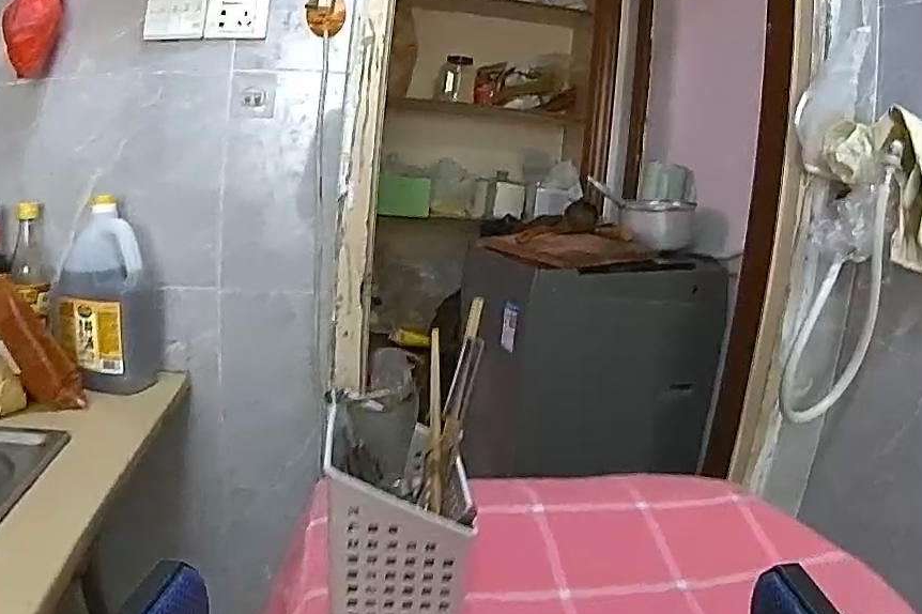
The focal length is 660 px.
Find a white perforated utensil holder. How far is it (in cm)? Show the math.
Position in the image: (398, 557)
Opposite edges: (330, 557), (469, 553)
Size in the image = sqrt((469 - 330)^2 + (557 - 553)^2) = 139 px
Physical size ≈ 7.1 cm
Depth = focal length * physical size / size in the image = 660 * 7.1 / 139 = 33.7 cm
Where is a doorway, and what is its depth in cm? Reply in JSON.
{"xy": [607, 108], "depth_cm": 206.1}
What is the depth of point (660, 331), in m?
1.43
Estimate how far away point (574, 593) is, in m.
0.50
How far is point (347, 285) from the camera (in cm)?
89.4
